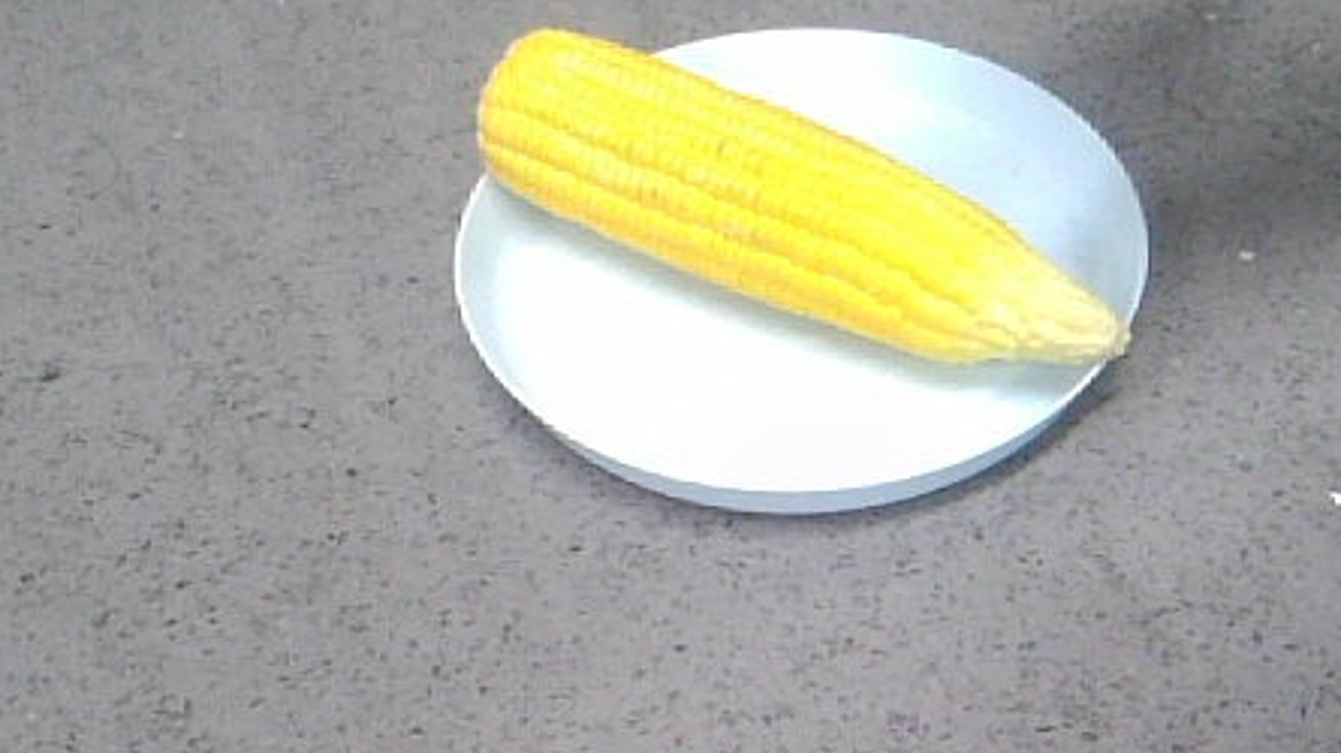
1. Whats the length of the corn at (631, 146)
About 179mm
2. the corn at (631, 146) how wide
About 44mm
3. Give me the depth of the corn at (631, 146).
About 372mm
